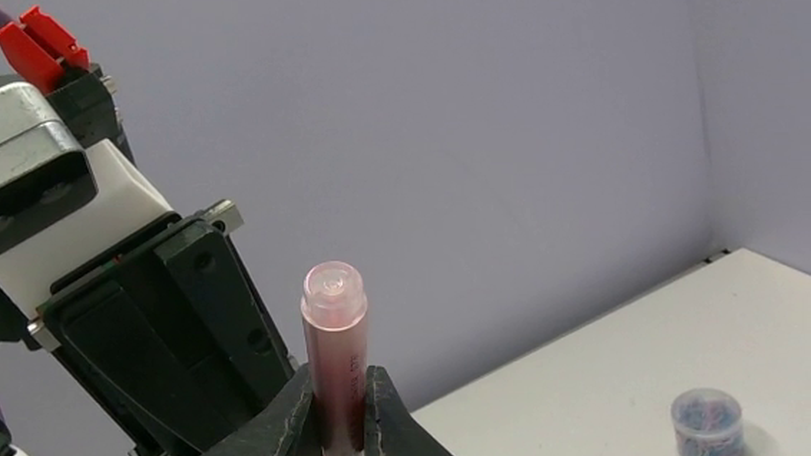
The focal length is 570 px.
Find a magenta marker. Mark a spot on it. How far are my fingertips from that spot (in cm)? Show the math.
Where the fingertips would meet: at (343, 378), depth ~ 14.9 cm
Magenta marker: at (334, 304), depth ~ 9.7 cm
Forward = object depth - fingertip depth = 9.7 - 14.9 = -5.2 cm
Right of the fingertips ~ 0.0 cm
Down from the fingertips ~ -1.9 cm
Total distance = sqrt(forward**2 + right**2 + down**2) = sqrt((-5.2)**2 + 0.0**2 + (-1.9)**2) = 5.5 cm
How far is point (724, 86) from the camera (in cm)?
68.4
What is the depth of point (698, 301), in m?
0.72
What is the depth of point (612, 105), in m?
0.70
